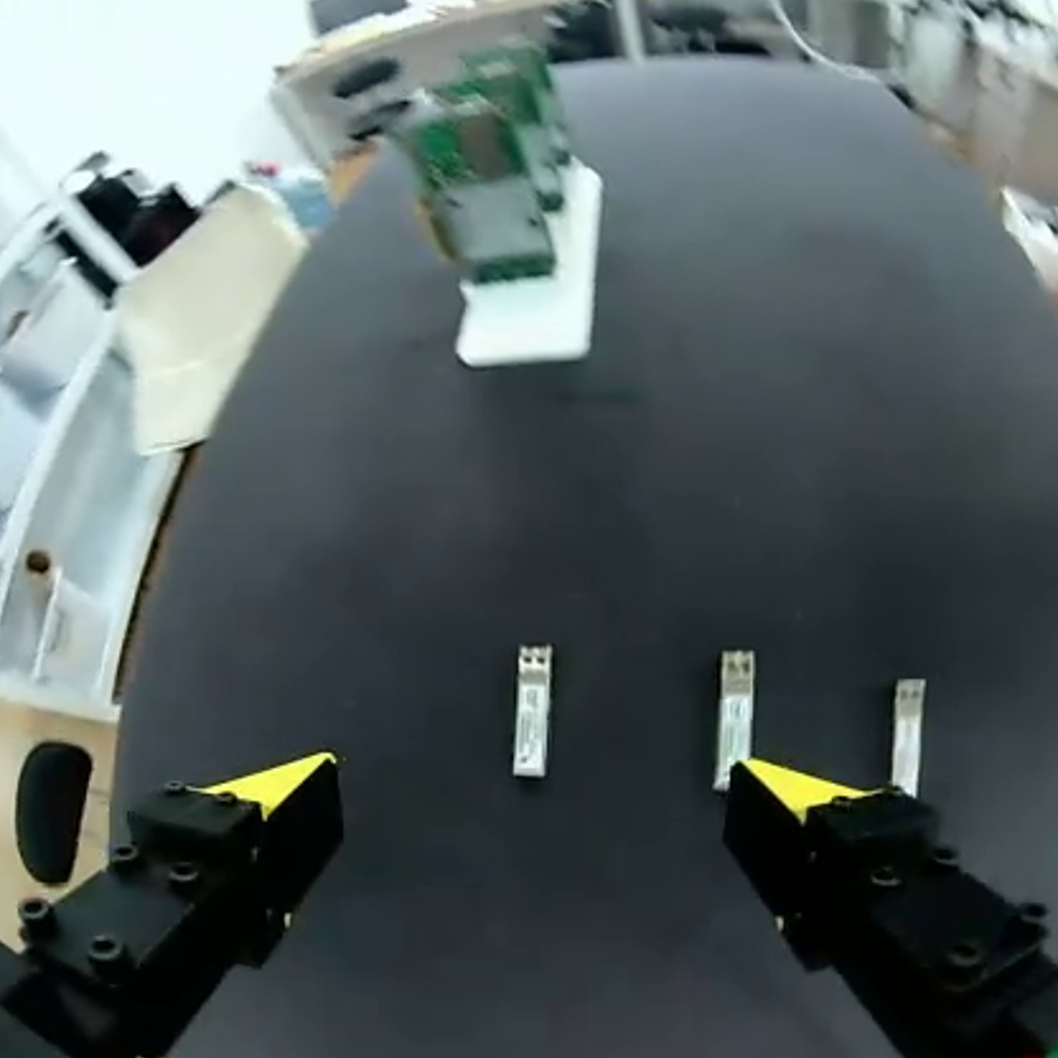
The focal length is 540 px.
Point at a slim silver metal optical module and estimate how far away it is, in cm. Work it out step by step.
Pixel: (532, 657)
Endpoints: (529, 777), (536, 648)
Span in the image = √((536 − 529)² + (777 − 648)²) = 129 px
Actual span ≈ 5.7 cm
Depth = focal length × actual span / span in the image = 540 × 5.7 / 129 = 23.9 cm
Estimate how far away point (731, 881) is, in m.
0.181
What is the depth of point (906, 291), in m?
0.260
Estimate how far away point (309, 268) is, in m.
0.426
